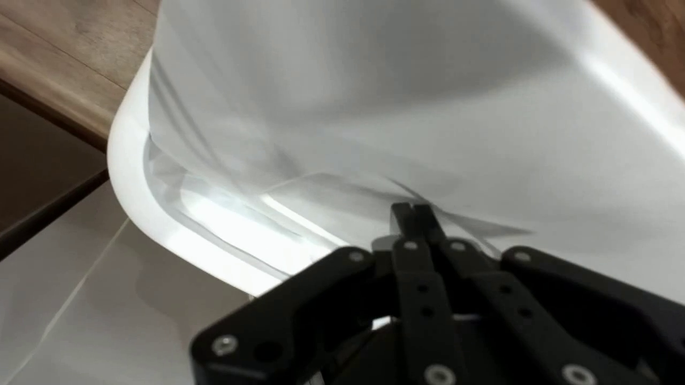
Prompt: Measure the point at (25, 299) to the point at (220, 335), straight line. Measure in centimetres.
Response: Approx. 29.3 cm.

Prompt: Judge whether the point at (25, 299) lies more than 40 cm away from the camera. Answer yes or no.
Response: No.

Prompt: Work out how far the point at (94, 212) is from the camera's viewpoint. Measure in centimetres.
Response: Approx. 49.1 cm.

Prompt: What's the z-distance of the point at (398, 274) from the camera in centimetres?
Response: Approx. 10.6 cm.

Prompt: In terms of distance from the camera, does the point at (45, 198) exceed the point at (501, 267)? Answer yes or no.
Response: Yes.

Prompt: Hey, which is nearer the camera, the point at (428, 262) or the point at (220, 335)?
Response: The point at (220, 335).

